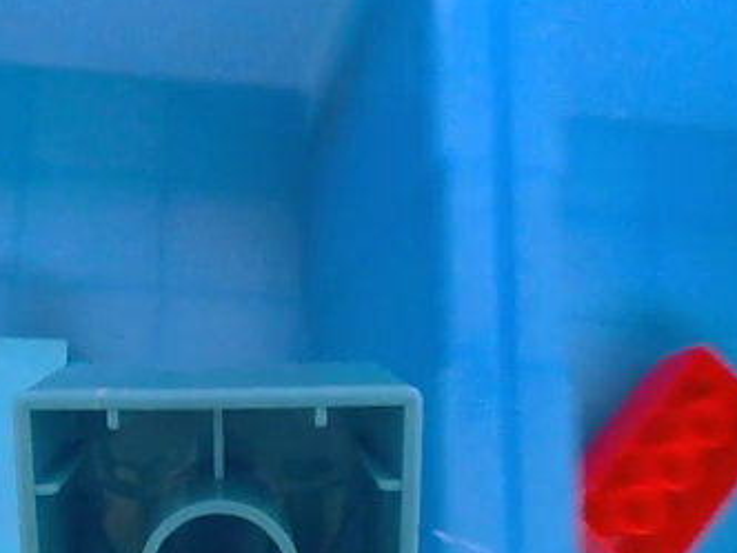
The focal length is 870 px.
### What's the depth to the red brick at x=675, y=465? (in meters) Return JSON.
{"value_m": 0.249}

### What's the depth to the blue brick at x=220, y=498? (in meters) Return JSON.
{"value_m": 0.067}

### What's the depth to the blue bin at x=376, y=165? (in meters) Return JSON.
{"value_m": 0.195}

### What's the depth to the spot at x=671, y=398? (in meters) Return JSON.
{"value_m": 0.256}

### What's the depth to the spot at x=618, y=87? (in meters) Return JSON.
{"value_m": 0.284}

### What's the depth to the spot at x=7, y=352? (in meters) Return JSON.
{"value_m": 0.199}

